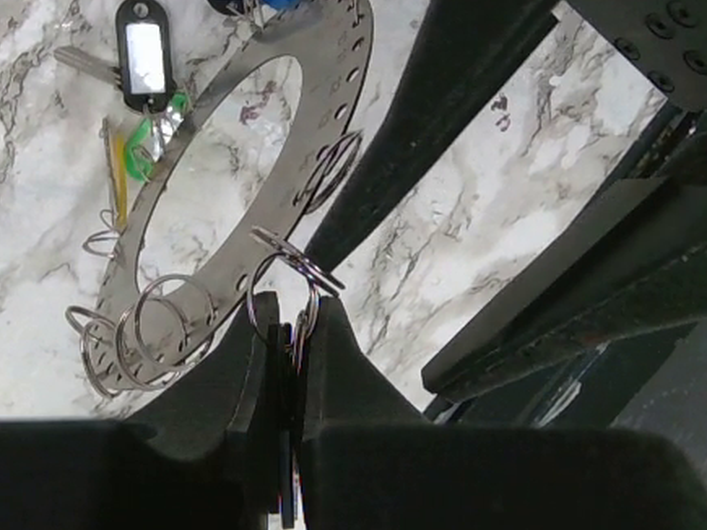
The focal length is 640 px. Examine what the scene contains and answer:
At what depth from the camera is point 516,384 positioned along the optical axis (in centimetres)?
45.6

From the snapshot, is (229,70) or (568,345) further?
(229,70)

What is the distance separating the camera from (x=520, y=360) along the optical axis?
11.8 cm

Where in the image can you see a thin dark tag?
(283, 433)

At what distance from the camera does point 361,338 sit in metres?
0.393

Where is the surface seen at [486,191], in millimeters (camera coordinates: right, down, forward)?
(76, -43, 368)

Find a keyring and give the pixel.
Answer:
(353, 60)

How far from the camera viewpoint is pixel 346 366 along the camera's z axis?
0.100 m

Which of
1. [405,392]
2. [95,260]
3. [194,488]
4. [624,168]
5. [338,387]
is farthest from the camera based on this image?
[405,392]

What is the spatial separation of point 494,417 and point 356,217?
1.250 feet

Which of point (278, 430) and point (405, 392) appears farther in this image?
point (405, 392)

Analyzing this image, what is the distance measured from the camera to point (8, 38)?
258 millimetres

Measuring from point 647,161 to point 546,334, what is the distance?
0.325 meters

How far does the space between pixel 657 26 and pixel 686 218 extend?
1.96 inches

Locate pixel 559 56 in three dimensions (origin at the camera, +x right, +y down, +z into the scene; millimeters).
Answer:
(110, -112, 339)

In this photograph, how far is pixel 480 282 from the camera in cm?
40.0

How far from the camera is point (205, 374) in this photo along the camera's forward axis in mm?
96

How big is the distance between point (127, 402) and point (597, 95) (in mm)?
319

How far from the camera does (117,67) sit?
27.5cm
